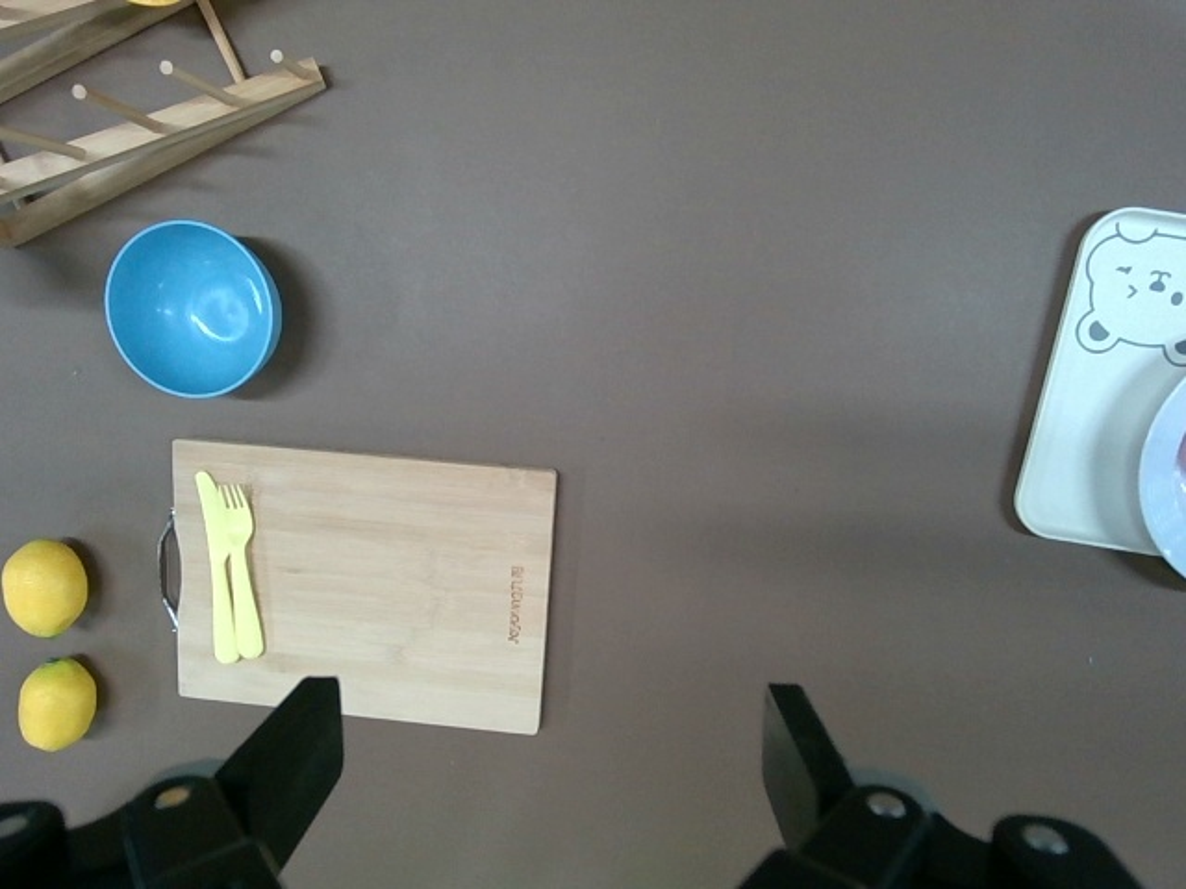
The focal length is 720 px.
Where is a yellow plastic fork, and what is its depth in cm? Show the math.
Location: (241, 526)
Opposite edges: (234, 483), (252, 656)
Apparent size = sqrt((252 - 234)^2 + (656 - 483)^2) = 174 px
Real size ≈ 15.5 cm
Distance from the camera = focal length * real size / apparent size = 720 * 15.5 / 174 = 64.1 cm
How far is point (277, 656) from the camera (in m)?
0.636
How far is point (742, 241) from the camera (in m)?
0.574
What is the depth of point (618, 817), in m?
0.656
